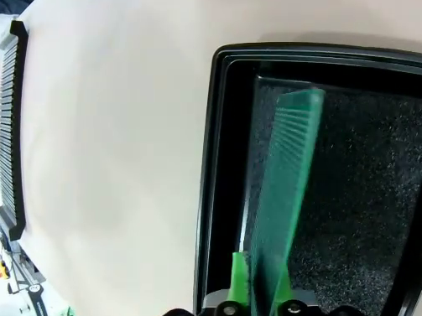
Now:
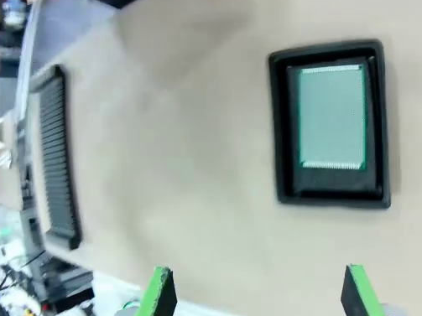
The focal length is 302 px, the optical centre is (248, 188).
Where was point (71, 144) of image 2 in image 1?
[20, 119]
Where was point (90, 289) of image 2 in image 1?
hidden
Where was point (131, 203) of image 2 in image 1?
[59, 215]
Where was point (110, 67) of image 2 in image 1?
[56, 33]
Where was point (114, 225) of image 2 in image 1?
[47, 232]
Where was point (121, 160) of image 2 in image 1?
[51, 159]
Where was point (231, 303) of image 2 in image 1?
out of view
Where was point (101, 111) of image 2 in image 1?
[42, 90]
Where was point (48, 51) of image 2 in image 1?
out of view
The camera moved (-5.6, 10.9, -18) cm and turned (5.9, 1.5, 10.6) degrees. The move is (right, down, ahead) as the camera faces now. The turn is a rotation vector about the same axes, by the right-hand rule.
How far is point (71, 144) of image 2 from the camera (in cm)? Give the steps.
In image 1: (20, 119)
Lens distortion: too large to triangulate
Depth by eye ≈ 66.5 cm
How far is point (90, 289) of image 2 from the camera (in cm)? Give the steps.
In image 1: hidden, so can't triangulate
Depth by eye ≈ 218.0 cm
